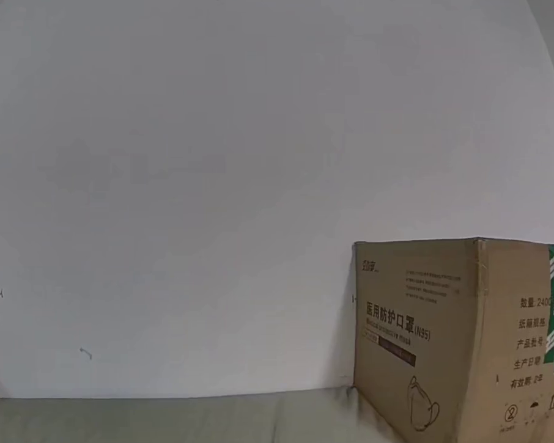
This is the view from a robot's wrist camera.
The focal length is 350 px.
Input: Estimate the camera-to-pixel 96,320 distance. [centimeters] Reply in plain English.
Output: Pixel 96,320 sits 98.9 cm from the camera.
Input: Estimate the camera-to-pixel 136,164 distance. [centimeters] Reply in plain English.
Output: Pixel 136,164 sits 106.8 cm from the camera.
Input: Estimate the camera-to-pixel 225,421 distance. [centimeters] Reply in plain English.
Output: Pixel 225,421 sits 82.8 cm from the camera.
